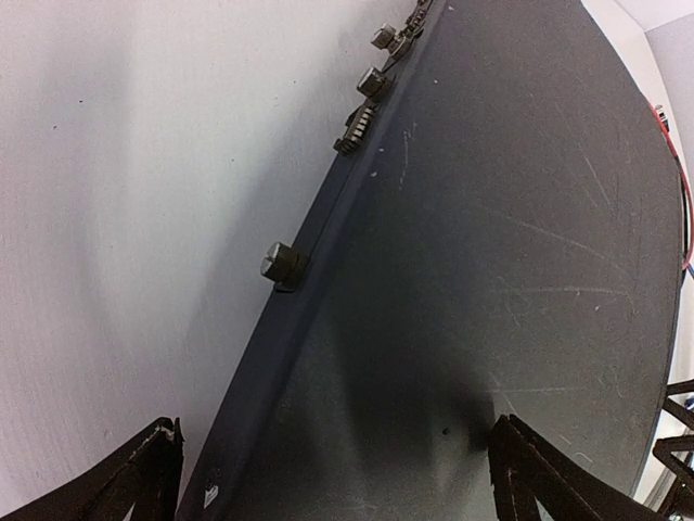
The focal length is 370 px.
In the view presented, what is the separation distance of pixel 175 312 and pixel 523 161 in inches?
4.75

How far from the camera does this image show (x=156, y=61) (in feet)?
0.338

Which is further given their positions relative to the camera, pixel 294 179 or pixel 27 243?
pixel 294 179

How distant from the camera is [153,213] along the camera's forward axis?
101 millimetres

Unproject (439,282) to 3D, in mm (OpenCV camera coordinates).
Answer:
(26, 7, 91)

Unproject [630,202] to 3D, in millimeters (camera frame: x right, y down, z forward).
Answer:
(159, -28, 154)

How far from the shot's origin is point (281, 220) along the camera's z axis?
0.118m

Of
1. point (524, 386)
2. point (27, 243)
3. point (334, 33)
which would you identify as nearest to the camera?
point (27, 243)

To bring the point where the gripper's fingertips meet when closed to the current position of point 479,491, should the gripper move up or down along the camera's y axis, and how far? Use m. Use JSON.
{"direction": "down", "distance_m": 0.022}

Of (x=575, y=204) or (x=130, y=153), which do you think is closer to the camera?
(x=130, y=153)

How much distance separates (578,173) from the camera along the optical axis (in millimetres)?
127

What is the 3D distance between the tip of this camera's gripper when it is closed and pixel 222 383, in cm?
3.9

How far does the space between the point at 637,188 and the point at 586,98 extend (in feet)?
0.224

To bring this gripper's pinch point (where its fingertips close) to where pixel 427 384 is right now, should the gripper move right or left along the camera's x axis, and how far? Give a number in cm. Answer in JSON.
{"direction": "right", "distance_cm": 2.3}

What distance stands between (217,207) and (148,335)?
4.4 centimetres

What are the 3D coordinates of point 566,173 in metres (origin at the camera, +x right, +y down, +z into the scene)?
(0.090, -0.032, 0.123)

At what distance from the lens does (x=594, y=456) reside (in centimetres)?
13.0

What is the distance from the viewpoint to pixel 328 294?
7.8 centimetres

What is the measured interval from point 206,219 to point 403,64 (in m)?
0.081

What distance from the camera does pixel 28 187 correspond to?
0.084m

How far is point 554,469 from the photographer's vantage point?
6.1 cm

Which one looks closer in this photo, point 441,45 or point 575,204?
point 441,45

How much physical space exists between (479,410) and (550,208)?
0.239 feet

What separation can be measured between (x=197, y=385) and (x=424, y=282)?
7.3 cm

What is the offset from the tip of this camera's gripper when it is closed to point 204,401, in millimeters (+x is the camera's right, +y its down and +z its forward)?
(-40, -8, 9)

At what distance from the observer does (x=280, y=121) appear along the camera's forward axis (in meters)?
0.121

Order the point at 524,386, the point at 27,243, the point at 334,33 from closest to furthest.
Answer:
the point at 27,243 < the point at 524,386 < the point at 334,33
